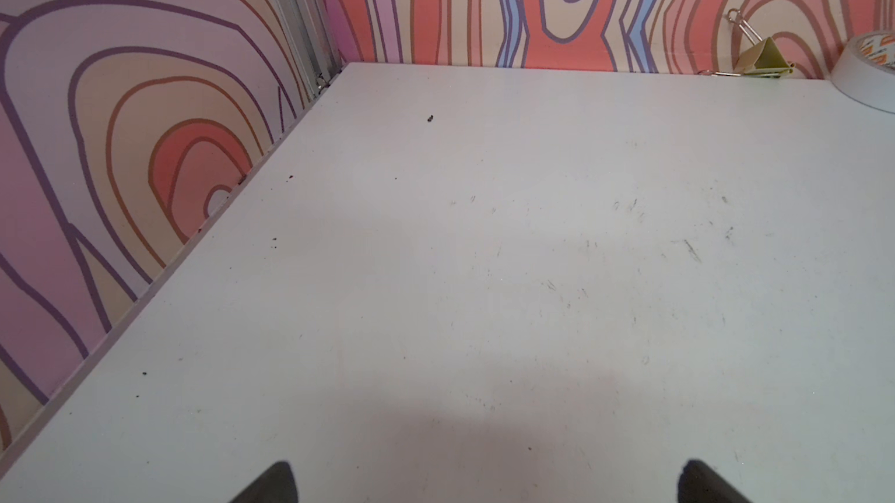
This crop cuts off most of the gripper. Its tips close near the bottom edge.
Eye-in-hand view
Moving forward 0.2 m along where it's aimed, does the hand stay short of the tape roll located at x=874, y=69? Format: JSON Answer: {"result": true}
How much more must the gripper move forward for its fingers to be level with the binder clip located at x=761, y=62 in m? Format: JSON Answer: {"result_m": 0.329}
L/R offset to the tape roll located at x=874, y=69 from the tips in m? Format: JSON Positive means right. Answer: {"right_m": 0.298}
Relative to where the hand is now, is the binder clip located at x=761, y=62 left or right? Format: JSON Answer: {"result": "right"}
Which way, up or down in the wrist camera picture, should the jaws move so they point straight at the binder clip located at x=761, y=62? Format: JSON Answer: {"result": "up"}
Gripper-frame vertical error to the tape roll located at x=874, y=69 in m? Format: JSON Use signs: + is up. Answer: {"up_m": 0.078}
